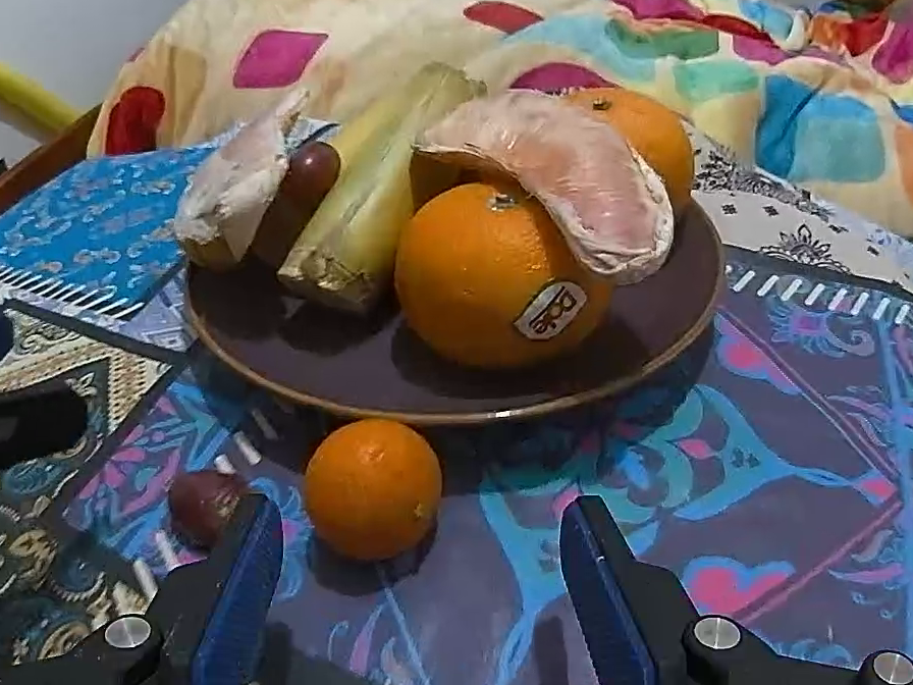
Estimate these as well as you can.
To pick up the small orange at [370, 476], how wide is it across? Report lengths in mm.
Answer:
Probably around 31 millimeters.
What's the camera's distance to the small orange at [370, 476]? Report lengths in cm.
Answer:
That's 14 centimeters.
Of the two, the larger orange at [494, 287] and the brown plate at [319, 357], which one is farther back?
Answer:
Farther: the brown plate
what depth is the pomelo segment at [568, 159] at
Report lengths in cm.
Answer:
Depth: 16 centimeters.
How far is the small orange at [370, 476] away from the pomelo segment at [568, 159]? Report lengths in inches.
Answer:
Roughly 4 inches in a straight line.
